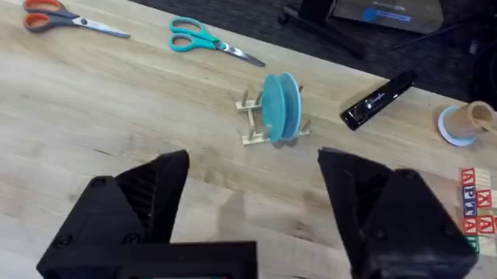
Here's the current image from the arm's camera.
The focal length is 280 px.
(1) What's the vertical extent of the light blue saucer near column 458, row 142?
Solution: About 18 mm
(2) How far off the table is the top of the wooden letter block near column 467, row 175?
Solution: About 24 mm
